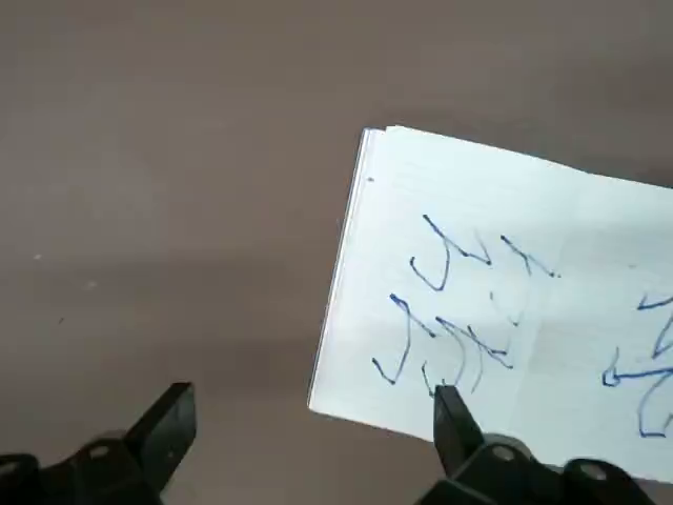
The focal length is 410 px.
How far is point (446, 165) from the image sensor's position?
27.7 cm

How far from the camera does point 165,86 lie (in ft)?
0.936

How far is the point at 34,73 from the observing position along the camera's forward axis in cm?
28.9

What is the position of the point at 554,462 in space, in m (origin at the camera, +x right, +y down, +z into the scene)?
(0.162, 0.153, 0.304)

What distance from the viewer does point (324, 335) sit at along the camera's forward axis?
30.1 centimetres

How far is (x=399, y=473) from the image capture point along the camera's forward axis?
1.037 ft

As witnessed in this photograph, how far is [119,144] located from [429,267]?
0.785ft

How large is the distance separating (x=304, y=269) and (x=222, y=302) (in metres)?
0.067

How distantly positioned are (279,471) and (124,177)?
25.5 centimetres

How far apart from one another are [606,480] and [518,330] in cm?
21.3

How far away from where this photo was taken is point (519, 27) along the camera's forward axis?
26.7 centimetres

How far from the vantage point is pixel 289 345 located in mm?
307

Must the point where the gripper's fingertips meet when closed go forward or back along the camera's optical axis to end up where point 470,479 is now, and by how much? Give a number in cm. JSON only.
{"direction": "back", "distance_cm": 7.2}

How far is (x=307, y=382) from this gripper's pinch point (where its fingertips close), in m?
0.161

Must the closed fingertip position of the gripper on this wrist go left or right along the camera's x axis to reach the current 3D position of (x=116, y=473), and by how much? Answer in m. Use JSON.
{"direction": "left", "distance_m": 0.039}

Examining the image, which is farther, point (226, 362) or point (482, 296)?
point (226, 362)

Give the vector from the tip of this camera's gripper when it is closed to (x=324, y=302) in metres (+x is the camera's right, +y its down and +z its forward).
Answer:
(-0.002, -0.018, 0.144)

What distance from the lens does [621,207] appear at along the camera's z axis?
273 millimetres

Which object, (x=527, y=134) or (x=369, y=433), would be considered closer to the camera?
(x=527, y=134)

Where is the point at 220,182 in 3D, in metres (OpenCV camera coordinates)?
(-0.085, -0.054, 0.293)

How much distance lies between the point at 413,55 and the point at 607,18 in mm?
126

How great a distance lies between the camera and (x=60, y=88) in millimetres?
289

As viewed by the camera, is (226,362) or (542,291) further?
(226,362)

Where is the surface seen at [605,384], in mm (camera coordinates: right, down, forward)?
(192, 91, 292)

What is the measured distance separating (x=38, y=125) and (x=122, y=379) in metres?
0.199
